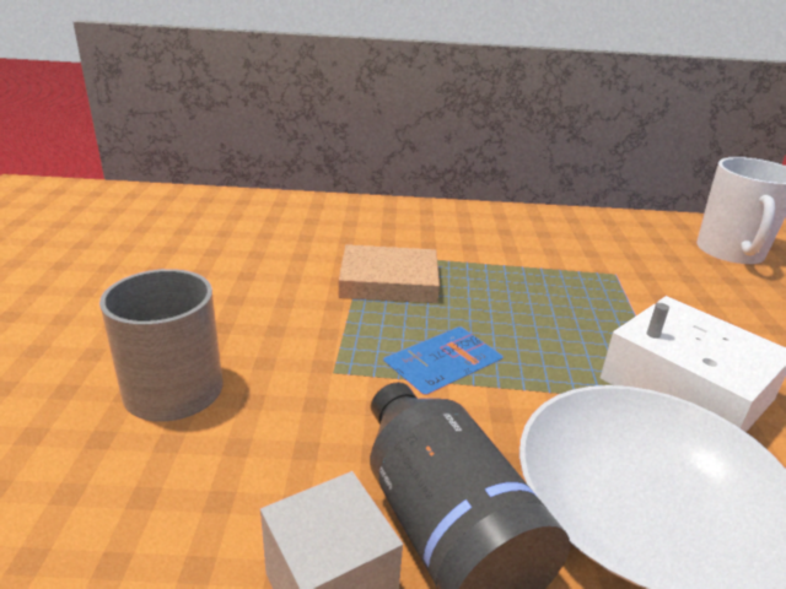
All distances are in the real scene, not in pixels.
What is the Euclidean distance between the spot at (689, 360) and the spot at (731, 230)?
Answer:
~30 cm
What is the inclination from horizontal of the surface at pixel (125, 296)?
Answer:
~90°
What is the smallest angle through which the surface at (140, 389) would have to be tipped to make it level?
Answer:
~90°
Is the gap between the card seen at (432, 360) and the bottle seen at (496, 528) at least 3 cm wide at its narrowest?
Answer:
yes
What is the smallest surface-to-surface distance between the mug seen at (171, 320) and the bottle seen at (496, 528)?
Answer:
~12 cm
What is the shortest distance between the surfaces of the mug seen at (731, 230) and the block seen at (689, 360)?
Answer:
~19 cm
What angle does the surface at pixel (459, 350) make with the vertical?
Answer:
~90°
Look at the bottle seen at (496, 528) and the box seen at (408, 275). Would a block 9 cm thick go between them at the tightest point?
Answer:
yes
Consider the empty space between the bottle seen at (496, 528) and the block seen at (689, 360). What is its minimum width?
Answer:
~16 cm
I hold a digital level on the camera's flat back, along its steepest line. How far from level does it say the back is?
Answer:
~59°
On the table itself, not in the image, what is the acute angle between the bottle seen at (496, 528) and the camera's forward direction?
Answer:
~27°
